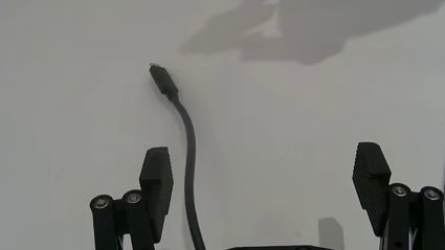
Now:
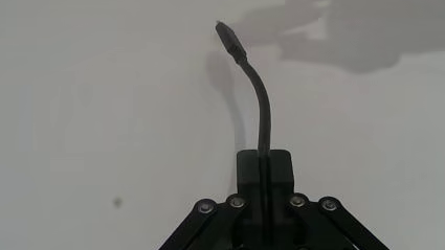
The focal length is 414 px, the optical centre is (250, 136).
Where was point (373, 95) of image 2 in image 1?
[324, 83]
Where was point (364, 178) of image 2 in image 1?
[321, 160]
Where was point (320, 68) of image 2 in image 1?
[277, 64]
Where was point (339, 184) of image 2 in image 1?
[300, 169]
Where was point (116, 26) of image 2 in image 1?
[93, 54]
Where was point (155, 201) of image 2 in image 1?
hidden
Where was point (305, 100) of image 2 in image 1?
[265, 97]
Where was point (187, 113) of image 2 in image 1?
[166, 126]
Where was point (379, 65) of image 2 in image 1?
[328, 52]
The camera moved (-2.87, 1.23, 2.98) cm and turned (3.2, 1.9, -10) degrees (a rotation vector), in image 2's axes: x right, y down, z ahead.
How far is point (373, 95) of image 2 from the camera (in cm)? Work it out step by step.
Match in image 1: (324, 83)
Lens distortion: small
With the camera's turn undone = (324, 83) rotated by (-3.2, -1.9, 10) degrees = (316, 119)
Shift in x = 316 - 373 = -57 px
Pixels from centre = 316 - 250 = 66 px
Depth = (focal length × move right - pixels from centre × move ahead) / shift = (414 × (-2.87) - 66 × 2.98) / (-57) = (-1188.18 - 196.68) / (-57) = -1384.86 / (-57) = 24.3 cm
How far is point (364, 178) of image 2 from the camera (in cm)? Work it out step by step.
Match in image 1: (321, 160)
Lens distortion: small
With the camera's turn undone = (321, 160) rotated by (-3.2, -1.9, 10) degrees = (300, 194)
Shift in x = 300 - 364 = -64 px
Pixels from centre = 300 - 250 = 50 px
Depth = (focal length × move right - pixels from centre × move ahead) / shift = (414 × (-2.87) - 50 × 2.98) / (-64) = (-1188.18 - 149) / (-64) = -1337.18 / (-64) = 20.9 cm
